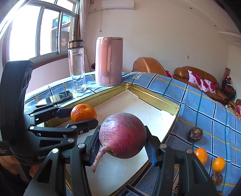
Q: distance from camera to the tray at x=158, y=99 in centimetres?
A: 26.4 cm
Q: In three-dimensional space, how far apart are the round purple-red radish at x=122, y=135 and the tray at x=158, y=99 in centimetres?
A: 21.8 cm
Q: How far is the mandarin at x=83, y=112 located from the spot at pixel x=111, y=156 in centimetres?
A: 9.1 cm
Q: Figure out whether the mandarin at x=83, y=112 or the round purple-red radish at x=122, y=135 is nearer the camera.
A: The round purple-red radish
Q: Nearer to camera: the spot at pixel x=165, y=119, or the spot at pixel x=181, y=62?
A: The spot at pixel x=165, y=119
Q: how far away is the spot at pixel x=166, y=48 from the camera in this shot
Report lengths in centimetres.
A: 194.2 cm
